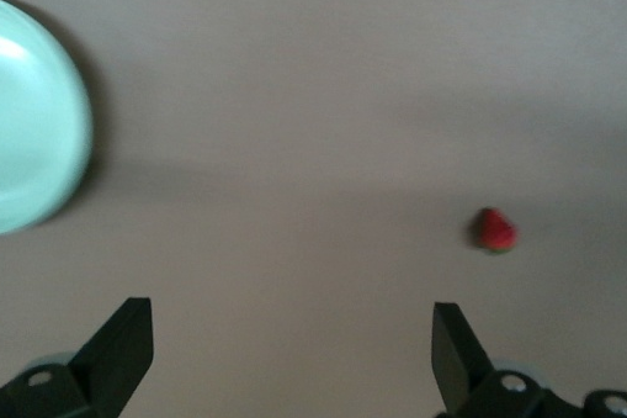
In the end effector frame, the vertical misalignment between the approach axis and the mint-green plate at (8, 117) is 0.067 meters up.
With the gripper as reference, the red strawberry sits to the right.
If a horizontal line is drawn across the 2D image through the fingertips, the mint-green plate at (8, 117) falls above it.
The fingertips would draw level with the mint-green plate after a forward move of 0.232 meters.
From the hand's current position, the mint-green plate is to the left.
